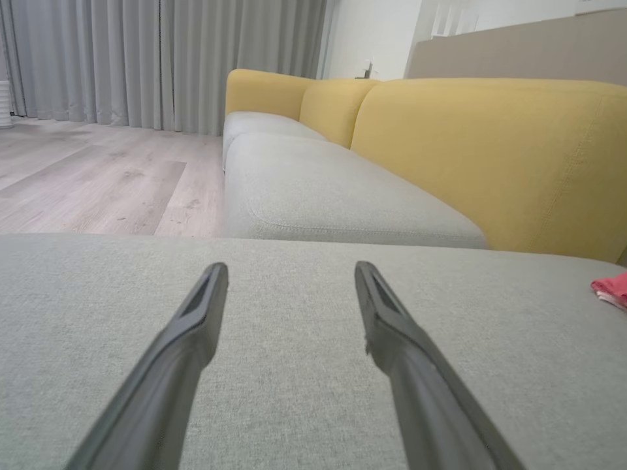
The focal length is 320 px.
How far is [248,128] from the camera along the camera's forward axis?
164.3cm

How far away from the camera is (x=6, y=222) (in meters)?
1.048

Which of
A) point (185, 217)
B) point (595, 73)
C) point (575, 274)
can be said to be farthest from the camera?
point (185, 217)

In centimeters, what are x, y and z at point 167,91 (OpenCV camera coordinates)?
(-146.6, -144.5, 313.3)

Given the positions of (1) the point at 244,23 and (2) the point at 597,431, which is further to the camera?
(1) the point at 244,23

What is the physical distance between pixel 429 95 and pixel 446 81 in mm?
66

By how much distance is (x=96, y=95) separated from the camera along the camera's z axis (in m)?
2.974

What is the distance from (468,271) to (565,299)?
107 millimetres

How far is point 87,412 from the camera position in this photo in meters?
0.161

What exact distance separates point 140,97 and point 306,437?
3.700 m

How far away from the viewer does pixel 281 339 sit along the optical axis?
0.780 feet

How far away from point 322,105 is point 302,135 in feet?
1.744

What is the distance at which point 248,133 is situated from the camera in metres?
1.495

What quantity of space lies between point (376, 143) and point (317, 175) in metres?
0.666

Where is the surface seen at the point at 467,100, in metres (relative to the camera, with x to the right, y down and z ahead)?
(0.424, -0.372, 0.913)

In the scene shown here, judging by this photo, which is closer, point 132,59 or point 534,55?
point 534,55

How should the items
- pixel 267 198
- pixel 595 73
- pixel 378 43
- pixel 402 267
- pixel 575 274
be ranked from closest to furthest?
pixel 402 267 < pixel 575 274 < pixel 267 198 < pixel 595 73 < pixel 378 43

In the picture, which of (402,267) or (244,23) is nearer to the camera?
(402,267)

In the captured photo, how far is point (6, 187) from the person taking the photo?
1.317 meters

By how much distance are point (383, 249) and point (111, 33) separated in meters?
3.615

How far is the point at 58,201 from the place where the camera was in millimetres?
1279

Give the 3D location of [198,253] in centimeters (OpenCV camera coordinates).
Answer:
(-13.0, 2.1, 35.2)

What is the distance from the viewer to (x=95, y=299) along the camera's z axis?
0.248 m
